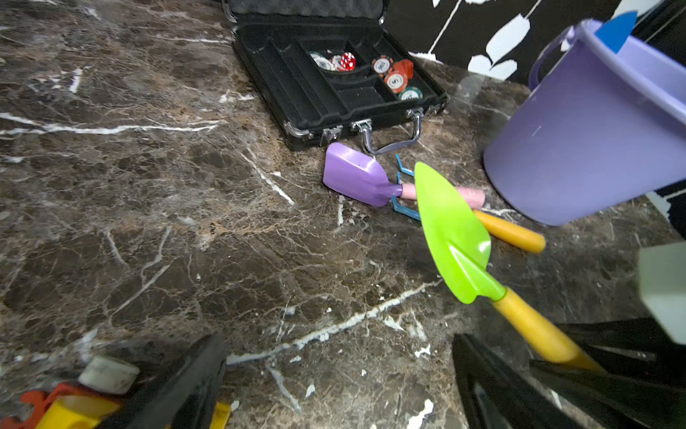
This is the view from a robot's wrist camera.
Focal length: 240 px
Moving sideways, through which edge could the lilac bucket at <589, 146> leave the frame after the shorter trip: left or right?
right
If something struck the green blade on its right as seen in the photo, would the green blade move toward the middle or the edge of the frame?
the middle
